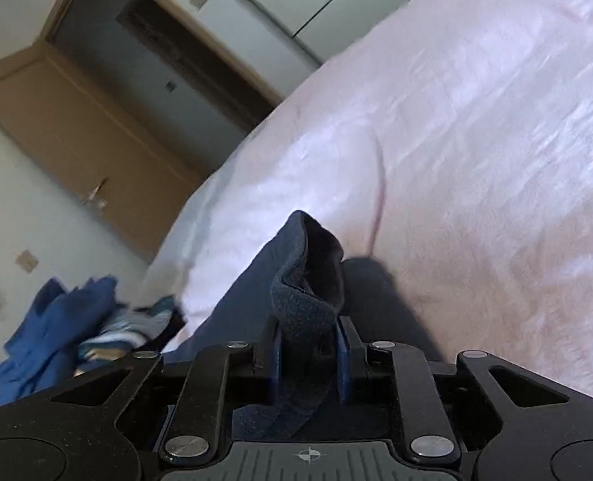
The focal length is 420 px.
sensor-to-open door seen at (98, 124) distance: 2.3 metres
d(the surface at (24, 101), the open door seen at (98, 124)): 0.5 metres
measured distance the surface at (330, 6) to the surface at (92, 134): 1.6 metres
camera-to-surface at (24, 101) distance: 1.9 metres
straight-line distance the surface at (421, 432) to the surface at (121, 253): 2.2 metres
